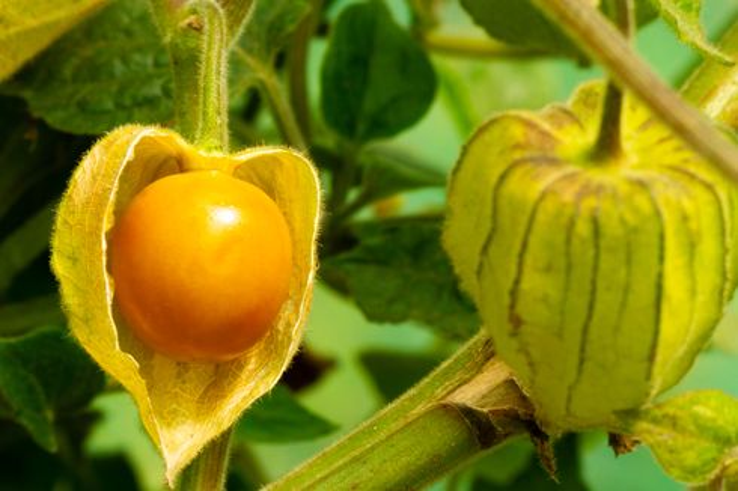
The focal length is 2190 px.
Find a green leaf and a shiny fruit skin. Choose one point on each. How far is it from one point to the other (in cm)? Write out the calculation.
Green leaf: at (402, 276), depth ≈ 28.0 cm
Shiny fruit skin: at (201, 265), depth ≈ 21.4 cm
Difference across the image ≈ 2.1 cm
Depth difference = 28.0 - 21.4 = 6.6 cm
Straight-line distance = sqrt(difference across the image^2 + depth difference^2) = sqrt(2.1^2 + 6.6^2) = 6.9 cm
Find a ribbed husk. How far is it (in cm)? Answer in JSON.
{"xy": [91, 283], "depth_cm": 21.6}
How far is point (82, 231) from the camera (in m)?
0.218
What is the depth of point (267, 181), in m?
0.228
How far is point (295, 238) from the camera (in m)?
0.223
